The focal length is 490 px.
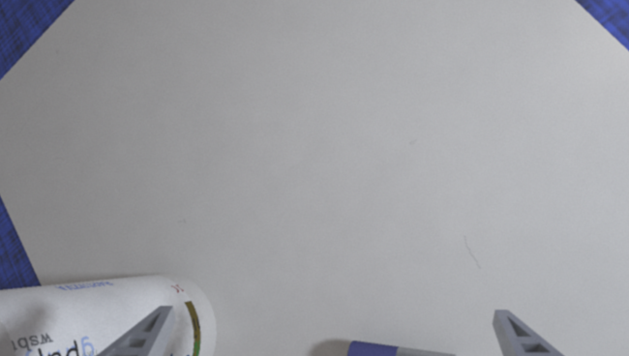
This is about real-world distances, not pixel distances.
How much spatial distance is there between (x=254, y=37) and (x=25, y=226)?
206mm

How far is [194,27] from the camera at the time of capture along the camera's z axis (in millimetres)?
309

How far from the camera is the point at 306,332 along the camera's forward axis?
0.259 meters

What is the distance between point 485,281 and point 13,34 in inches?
14.59

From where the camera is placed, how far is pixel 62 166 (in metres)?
0.338

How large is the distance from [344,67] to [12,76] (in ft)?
0.840

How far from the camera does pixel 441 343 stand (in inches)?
9.15

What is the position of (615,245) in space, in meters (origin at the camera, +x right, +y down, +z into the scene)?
(0.131, 0.029, 0.210)

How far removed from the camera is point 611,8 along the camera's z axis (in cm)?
22.3

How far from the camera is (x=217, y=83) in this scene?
0.298 meters

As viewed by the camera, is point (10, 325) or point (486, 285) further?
point (486, 285)

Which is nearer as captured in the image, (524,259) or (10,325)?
(10,325)

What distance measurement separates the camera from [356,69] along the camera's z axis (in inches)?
10.44

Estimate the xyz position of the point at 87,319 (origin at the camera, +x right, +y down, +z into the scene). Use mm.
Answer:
(-93, 58, 206)

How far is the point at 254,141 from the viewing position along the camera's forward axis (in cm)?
28.4

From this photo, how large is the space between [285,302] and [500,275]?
0.365 ft
